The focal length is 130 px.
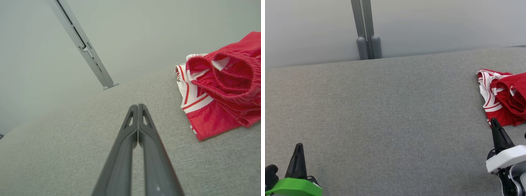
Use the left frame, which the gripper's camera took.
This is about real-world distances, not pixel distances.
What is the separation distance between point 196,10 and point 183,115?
0.597 metres

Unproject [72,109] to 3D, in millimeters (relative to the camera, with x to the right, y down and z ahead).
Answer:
(-194, 40, 449)

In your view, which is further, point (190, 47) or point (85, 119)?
point (190, 47)

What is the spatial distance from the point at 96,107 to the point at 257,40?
36.9 centimetres

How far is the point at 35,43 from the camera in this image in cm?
68.9

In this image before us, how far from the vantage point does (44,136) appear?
15.05 inches

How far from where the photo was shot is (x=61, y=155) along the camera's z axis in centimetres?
28.4

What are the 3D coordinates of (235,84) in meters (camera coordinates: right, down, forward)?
(0.154, -0.019, 0.191)

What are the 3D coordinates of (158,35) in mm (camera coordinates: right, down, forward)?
(138, -307, 656)

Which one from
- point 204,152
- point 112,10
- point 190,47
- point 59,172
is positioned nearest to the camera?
point 204,152

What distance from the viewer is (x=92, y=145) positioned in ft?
0.873

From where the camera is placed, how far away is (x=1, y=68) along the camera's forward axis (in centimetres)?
76.5

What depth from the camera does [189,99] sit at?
22.3cm

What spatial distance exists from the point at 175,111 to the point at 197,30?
582 millimetres

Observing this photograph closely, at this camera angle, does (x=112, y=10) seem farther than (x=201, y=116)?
Yes

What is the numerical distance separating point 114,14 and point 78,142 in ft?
1.903

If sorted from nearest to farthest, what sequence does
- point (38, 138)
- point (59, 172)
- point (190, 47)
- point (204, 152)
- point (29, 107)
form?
point (204, 152), point (59, 172), point (38, 138), point (190, 47), point (29, 107)

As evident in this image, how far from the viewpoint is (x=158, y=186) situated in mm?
53

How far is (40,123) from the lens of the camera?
1.561 ft

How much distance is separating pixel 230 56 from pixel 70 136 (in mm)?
344

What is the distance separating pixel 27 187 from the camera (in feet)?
0.843

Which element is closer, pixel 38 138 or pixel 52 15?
pixel 38 138

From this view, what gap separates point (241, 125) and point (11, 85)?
1113mm
